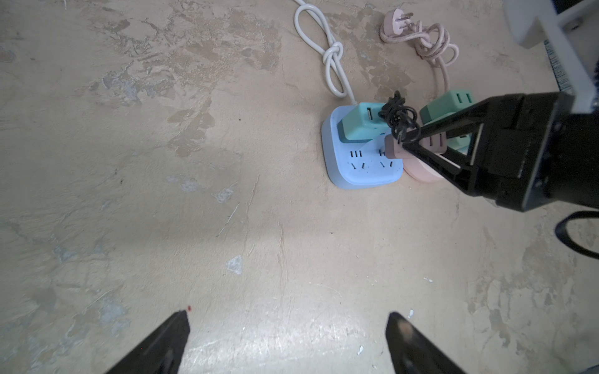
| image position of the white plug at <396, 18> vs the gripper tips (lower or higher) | higher |
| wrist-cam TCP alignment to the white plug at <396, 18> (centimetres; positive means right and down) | (+17.8, -15.4) |
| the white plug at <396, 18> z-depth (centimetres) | 33.1 |
